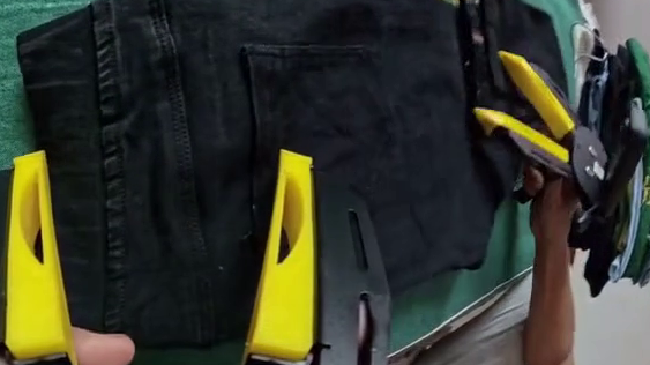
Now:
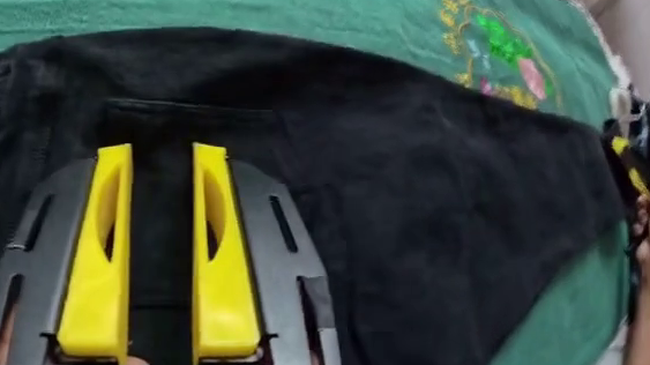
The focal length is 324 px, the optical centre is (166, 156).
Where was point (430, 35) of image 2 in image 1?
out of view
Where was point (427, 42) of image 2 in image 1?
out of view
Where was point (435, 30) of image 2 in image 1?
out of view
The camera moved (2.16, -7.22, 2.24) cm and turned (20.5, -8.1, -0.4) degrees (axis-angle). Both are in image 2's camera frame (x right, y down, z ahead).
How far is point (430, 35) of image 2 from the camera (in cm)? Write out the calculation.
In image 1: out of view, so can't triangulate
Depth by eye ≈ 34.8 cm
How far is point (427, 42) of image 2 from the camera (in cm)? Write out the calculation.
In image 1: out of view, so can't triangulate
Depth by eye ≈ 34.3 cm
